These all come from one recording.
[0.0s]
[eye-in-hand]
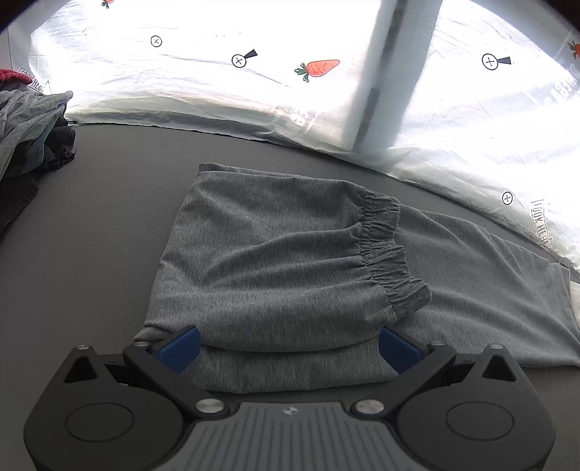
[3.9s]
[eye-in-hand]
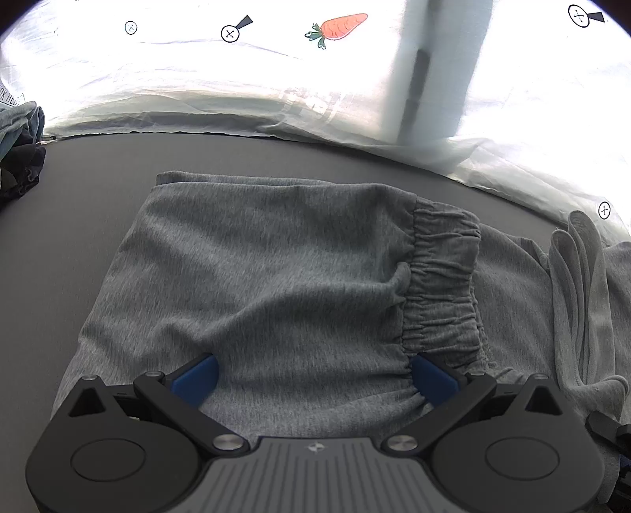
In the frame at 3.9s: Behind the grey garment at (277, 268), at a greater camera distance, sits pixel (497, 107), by five centimetres.
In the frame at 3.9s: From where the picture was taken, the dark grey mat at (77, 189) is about twenty-six centimetres away.
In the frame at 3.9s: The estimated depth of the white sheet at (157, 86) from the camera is thirty-four centimetres.
